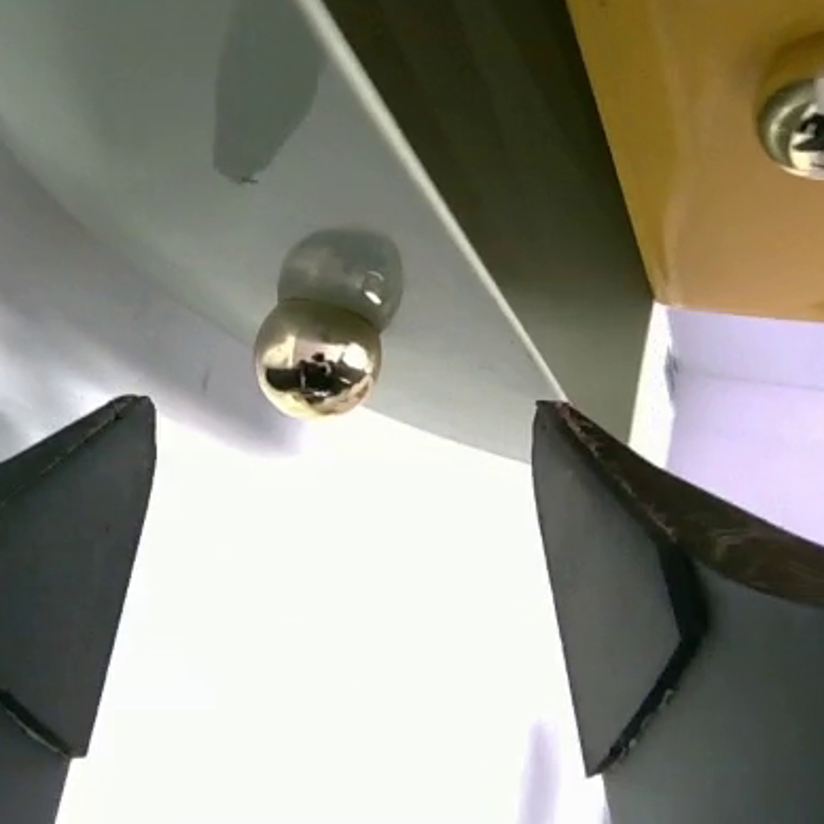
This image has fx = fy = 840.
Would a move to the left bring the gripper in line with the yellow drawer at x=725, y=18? nope
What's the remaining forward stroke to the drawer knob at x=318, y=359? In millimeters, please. 6mm
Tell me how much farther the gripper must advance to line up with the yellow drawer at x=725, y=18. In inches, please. 1.5in
